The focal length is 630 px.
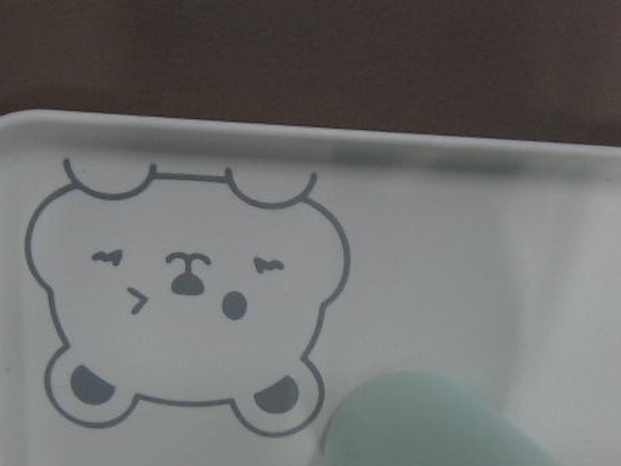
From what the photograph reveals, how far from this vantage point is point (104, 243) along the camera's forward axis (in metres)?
0.195

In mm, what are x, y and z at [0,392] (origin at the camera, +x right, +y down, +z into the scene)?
(-103, 53, 201)

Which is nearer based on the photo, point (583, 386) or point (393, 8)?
point (393, 8)

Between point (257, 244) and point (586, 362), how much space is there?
0.381 ft

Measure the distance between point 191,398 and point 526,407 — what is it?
0.113m

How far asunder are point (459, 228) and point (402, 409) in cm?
5.9

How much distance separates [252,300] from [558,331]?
0.101 metres

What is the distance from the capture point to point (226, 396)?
206mm

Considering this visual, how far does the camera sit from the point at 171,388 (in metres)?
0.205

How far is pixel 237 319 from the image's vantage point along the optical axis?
0.663 ft

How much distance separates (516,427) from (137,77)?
166 mm

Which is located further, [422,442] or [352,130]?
[352,130]

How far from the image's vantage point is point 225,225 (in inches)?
7.74

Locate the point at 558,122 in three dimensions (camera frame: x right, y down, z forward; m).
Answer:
(0.076, -0.034, 0.198)

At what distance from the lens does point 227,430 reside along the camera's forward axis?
20.9cm

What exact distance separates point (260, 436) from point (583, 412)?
4.34 inches

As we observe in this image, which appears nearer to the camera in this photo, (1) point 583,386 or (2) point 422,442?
(2) point 422,442

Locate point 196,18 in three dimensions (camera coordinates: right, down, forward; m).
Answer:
(-0.034, -0.063, 0.188)

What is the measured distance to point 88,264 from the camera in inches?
7.72

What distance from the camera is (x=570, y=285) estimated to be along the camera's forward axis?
0.675 feet

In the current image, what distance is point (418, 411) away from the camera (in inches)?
7.45
